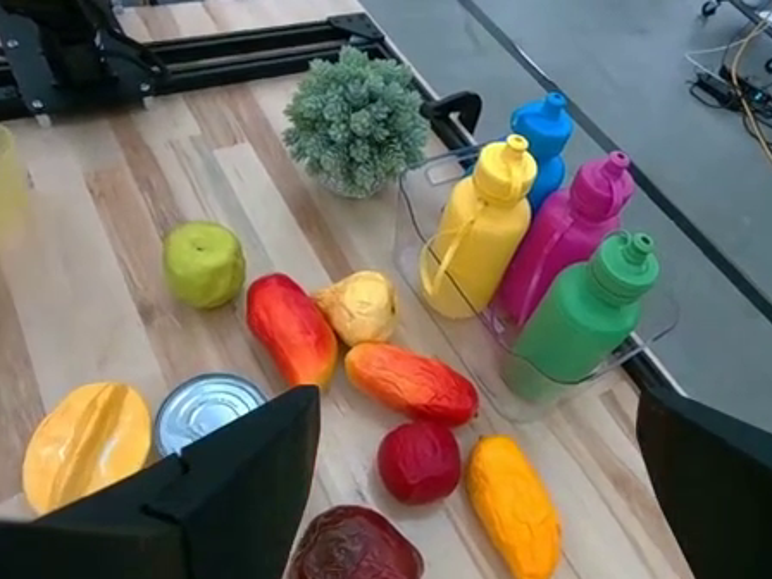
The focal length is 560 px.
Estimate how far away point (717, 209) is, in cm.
218.7
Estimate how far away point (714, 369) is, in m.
1.738
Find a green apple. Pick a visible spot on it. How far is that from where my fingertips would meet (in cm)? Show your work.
Where the fingertips would meet: at (480, 408), depth ≈ 10.9 cm
Green apple: at (204, 252), depth ≈ 47.5 cm
Forward = object depth - fingertip depth = 47.5 - 10.9 = 36.6 cm
Right of the fingertips ≈ -19.9 cm
Down from the fingertips ≈ -7.0 cm
Total distance = sqrt(forward^2 + right^2 + down^2) = sqrt(36.6^2 + (-19.9)^2 + (-7.0)^2) = 42.2 cm
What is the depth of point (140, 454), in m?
0.395
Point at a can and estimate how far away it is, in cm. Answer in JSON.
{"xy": [214, 397], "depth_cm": 43.9}
